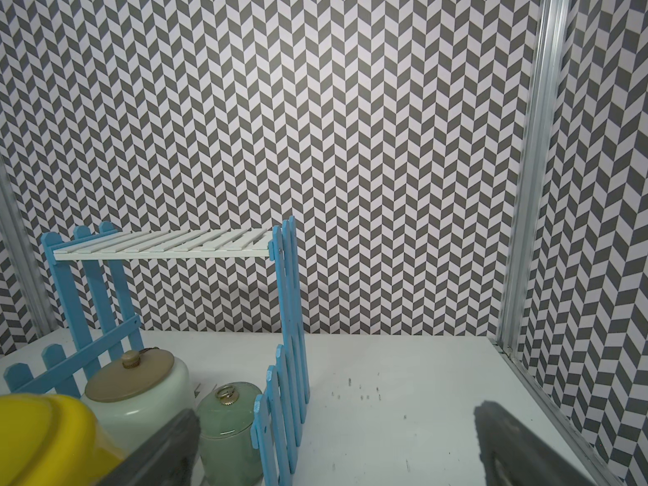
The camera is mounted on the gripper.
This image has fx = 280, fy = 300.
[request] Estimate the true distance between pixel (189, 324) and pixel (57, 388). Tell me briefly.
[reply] Around 363 mm.
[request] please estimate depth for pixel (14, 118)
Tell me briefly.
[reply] Maybe 630 mm.
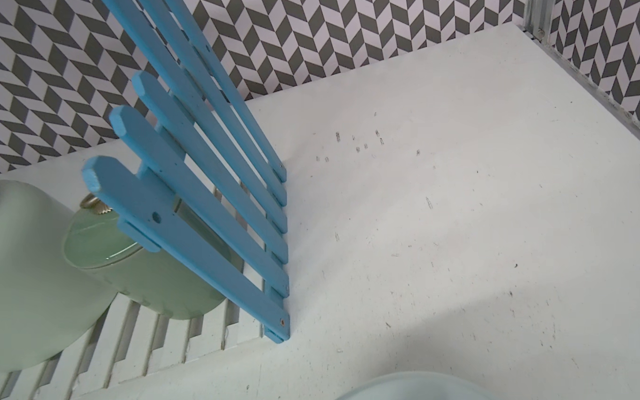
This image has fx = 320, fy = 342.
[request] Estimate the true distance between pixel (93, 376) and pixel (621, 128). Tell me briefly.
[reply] Around 575 mm.
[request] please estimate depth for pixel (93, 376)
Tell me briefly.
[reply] Maybe 296 mm.
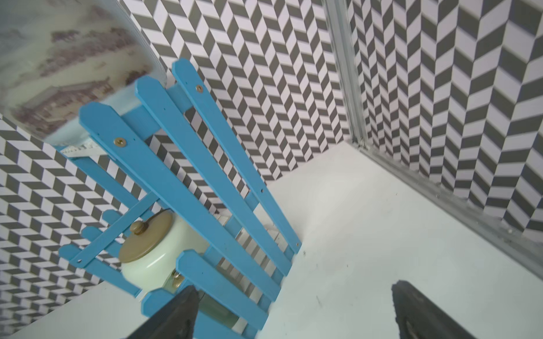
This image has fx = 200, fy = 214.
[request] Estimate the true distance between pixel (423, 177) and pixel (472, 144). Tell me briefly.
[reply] Around 123 mm.
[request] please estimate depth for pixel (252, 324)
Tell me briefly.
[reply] Maybe 259 mm.
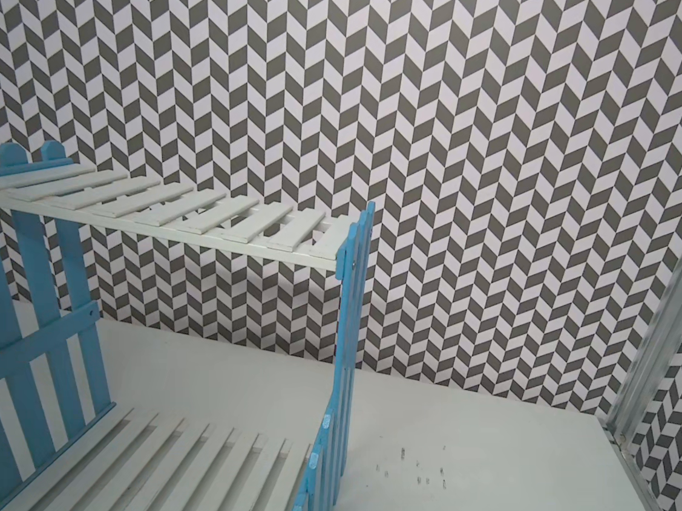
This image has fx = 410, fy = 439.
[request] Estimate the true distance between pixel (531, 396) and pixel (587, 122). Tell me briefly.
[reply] Around 385 mm.
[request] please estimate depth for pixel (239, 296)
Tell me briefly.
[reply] Maybe 656 mm.
